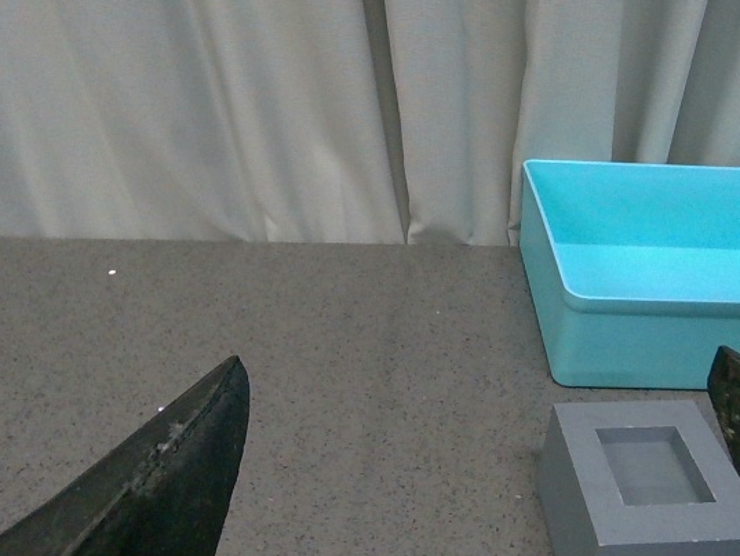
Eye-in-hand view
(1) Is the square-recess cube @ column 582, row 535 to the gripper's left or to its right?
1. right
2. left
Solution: 1.
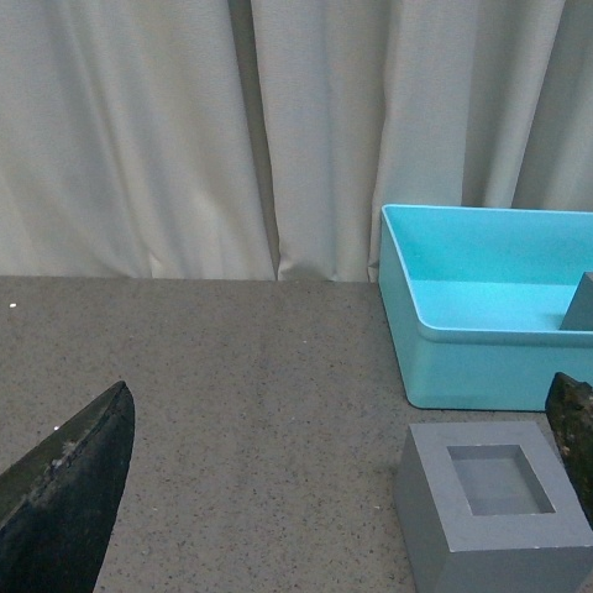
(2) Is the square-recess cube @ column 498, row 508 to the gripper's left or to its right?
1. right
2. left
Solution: 1.
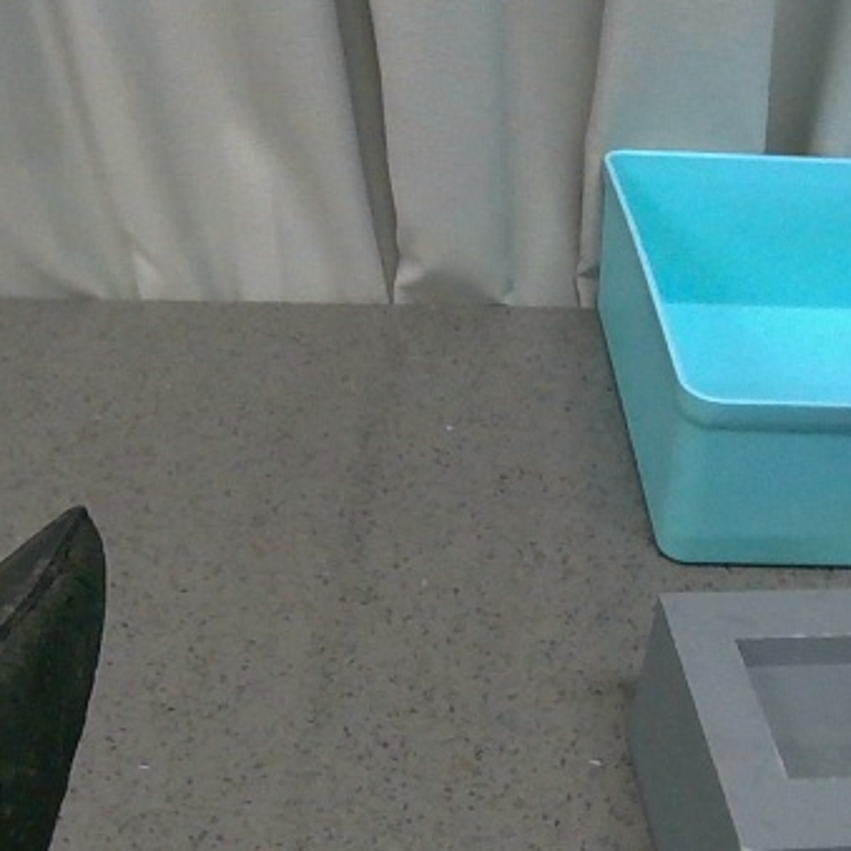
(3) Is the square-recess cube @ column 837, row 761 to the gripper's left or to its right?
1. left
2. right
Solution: 2.
